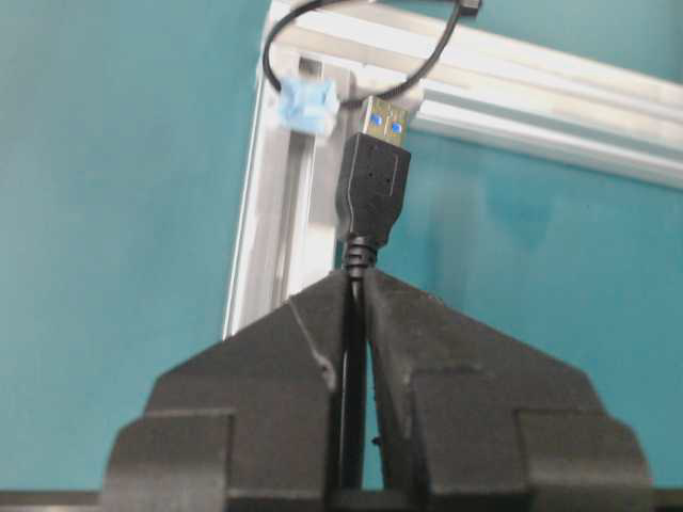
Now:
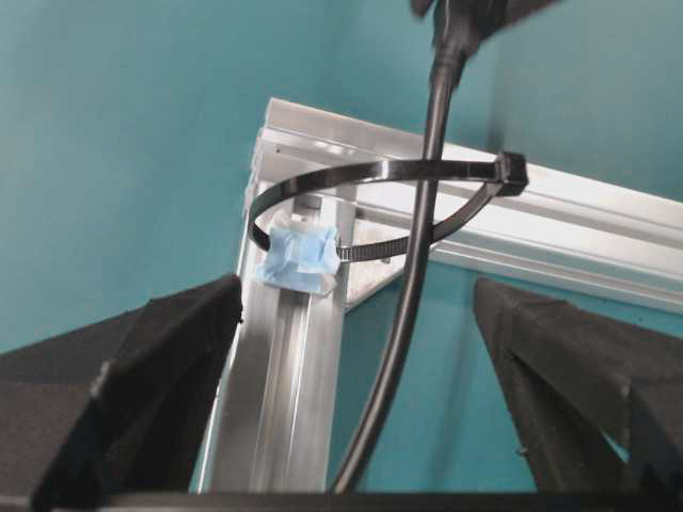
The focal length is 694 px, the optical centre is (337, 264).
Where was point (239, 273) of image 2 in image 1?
[254, 127]
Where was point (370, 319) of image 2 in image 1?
hidden
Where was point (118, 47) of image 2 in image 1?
out of view
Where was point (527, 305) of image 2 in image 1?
on the gripper
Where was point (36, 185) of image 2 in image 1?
[76, 60]
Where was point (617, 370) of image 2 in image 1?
on the gripper
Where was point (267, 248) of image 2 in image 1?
[279, 91]
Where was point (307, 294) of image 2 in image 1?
[313, 137]
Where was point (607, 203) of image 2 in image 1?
[568, 72]
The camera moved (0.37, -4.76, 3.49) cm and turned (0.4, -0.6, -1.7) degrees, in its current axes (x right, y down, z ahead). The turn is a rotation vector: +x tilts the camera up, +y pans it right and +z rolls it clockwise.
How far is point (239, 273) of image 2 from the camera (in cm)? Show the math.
Match in image 1: (254, 127)
Lens distortion: small
Corrected for the turn = (254, 127) rotated by (-0.4, 0.6, 1.7) degrees = (265, 130)
Parallax in y = 130 − 273 = -143 px
Pixels from centre = 130 − 264 = -134 px
Depth = (focal length × move down − pixels from centre × move ahead) / parallax = (694 × (-4.76) − (-134) × 3.49) / (-143) = (-3303.44 − (-467.66)) / (-143) = -2835.78 / (-143) = 19.8 cm
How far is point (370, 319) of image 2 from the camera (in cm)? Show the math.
Match in image 1: hidden, so can't triangulate
Depth ≈ 22.1 cm
